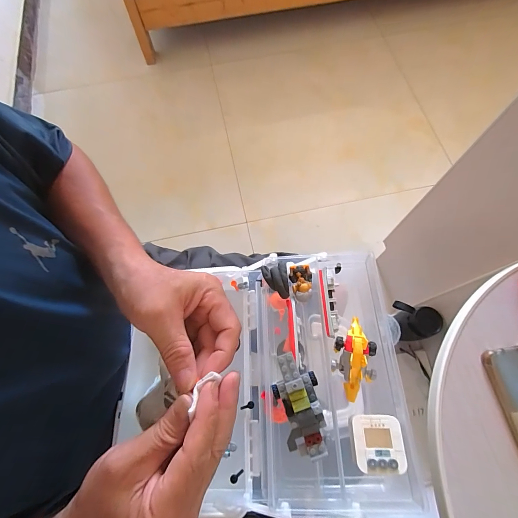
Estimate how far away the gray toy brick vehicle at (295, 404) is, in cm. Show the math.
Opposite edges: (290, 352), (310, 458)
True size ~ 9.9 cm
Size in the image = sqrt((310 - 290)**2 + (458 - 352)**2) = 108 px
Focal length ~ 290 px
Distance = focal length * true size / size in the image = 290 * 9.9 / 108 = 26.6 cm
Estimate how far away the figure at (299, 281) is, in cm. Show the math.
Opposite edges: (300, 264), (300, 293)
True size ~ 3.2 cm
Size in the image = 293 - 264 = 29 px
Distance = focal length * true size / size in the image = 290 * 3.2 / 29 = 32.0 cm
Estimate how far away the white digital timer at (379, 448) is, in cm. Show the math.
Opposite edges: (379, 414), (379, 475)
True size ~ 5.1 cm
Size in the image = 475 - 414 = 61 px
Distance = focal length * true size / size in the image = 290 * 5.1 / 61 = 24.2 cm
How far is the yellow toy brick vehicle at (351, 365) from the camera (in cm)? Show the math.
Opposite edges: (356, 317), (351, 402)
True size ~ 8.0 cm
Size in the image = sqrt((356 - 351)**2 + (402 - 317)**2) = 85 px
Distance = focal length * true size / size in the image = 290 * 8.0 / 85 = 27.3 cm
